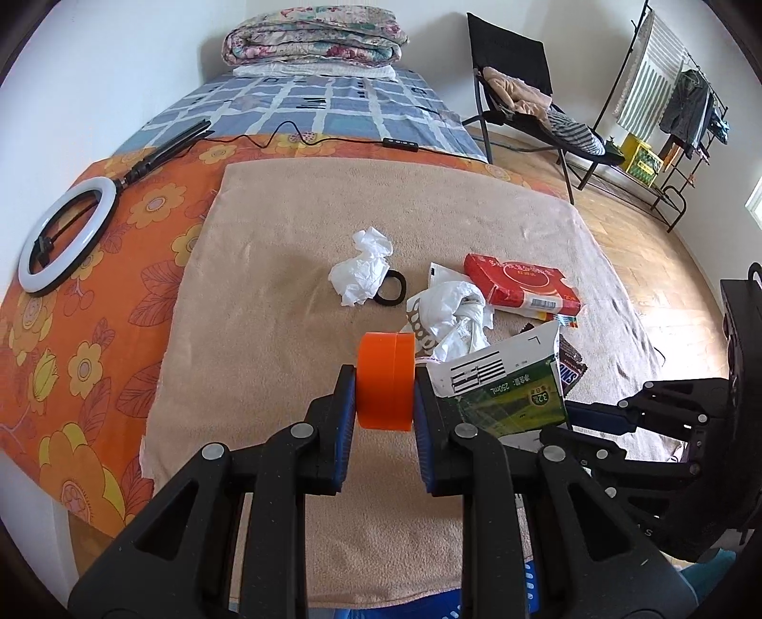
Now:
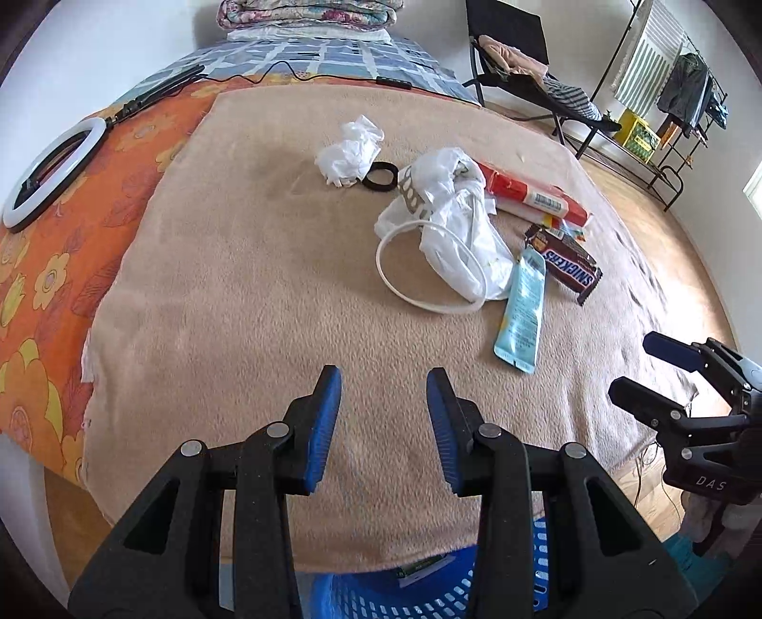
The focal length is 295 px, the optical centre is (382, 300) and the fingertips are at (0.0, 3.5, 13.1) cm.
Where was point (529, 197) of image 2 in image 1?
[526, 303]
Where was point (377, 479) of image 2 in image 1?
[387, 549]
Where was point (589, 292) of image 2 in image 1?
[573, 385]
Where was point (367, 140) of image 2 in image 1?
[377, 259]
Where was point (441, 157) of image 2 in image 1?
[446, 298]
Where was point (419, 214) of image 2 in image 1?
[425, 343]
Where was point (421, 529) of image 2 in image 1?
[417, 581]
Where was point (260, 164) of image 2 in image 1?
[276, 273]
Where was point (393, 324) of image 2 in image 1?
[400, 440]
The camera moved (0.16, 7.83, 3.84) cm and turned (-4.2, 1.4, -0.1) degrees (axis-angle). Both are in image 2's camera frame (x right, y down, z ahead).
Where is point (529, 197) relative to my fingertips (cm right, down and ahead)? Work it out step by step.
Match in image 1: (526, 303)
Lens distortion: too large to triangulate
Estimated depth ≈ 23.2 cm
Right of the camera ≈ 13.4 cm
Down from the camera ≈ -9.4 cm
Offset = (right, down, depth) - fingertips = (13.4, -9.4, 23.2) - (0.0, 3.5, 13.1) = (13.4, -12.9, 10.1) cm
Would closing now pinch that exact spot? no
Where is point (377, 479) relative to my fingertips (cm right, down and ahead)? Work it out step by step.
Match in image 1: (387, 549)
Lens distortion: too large to triangulate
Estimated depth ≈ 13.2 cm
Right of the camera ≈ -0.2 cm
Down from the camera ≈ 9.2 cm
Offset = (right, down, depth) - fingertips = (-0.2, 9.2, 13.2) - (0.0, 3.5, 13.1) = (-0.2, 5.7, 0.1) cm
Would closing now pinch that exact spot? no
